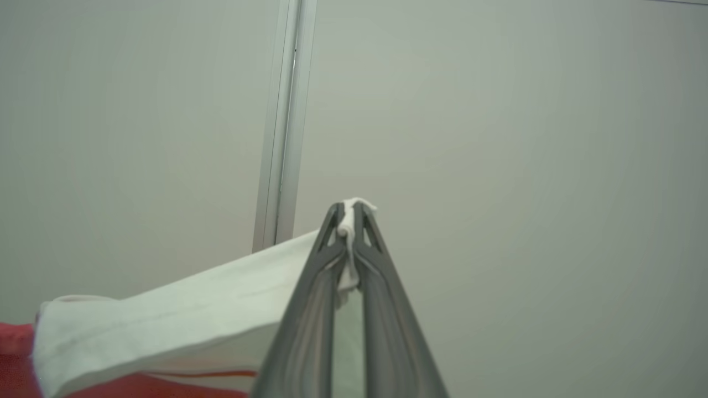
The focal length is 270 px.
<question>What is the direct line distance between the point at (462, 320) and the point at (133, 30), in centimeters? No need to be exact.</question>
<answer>Roughly 84 cm in a straight line.</answer>
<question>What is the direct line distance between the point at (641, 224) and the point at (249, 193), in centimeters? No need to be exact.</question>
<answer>Roughly 70 cm in a straight line.</answer>
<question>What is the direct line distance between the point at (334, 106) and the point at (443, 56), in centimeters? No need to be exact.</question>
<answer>Roughly 22 cm in a straight line.</answer>
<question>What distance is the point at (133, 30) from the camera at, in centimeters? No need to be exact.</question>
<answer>53 cm, roughly.</answer>
